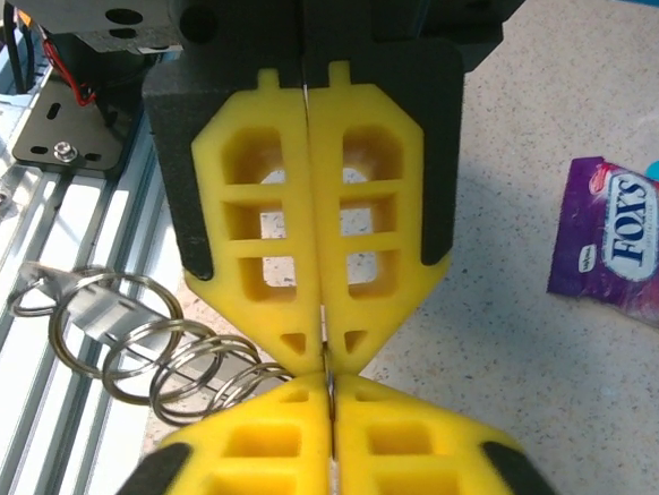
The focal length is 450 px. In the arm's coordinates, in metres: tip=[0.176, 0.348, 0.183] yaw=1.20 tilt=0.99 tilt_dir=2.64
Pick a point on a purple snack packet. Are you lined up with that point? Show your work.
Purple snack packet: at (625, 244)
Spot straight below the gripper: (275, 450)
Gap right in the picture: about 0.240 m
Gap up in the picture: about 0.130 m
Picture right, in the arm's axes = (cos(yaw), sin(yaw)) = (cos(1.20), sin(1.20)) = (0.362, 0.932)
Picture up, in the arm's axes = (-sin(yaw), cos(yaw)) = (-0.932, 0.362)
Move = gap right * picture right + gap up * picture up = 0.240 * (0.362, 0.932) + 0.130 * (-0.932, 0.362) = (-0.034, 0.271) m
Goal = tip + move = (0.176, 0.348) + (-0.034, 0.271) = (0.142, 0.619) m
Length of the move = sqrt((-0.034)^2 + 0.271^2) = 0.273 m
Lined up (within 0.02 m)? 0.273 >= 0.02, so no
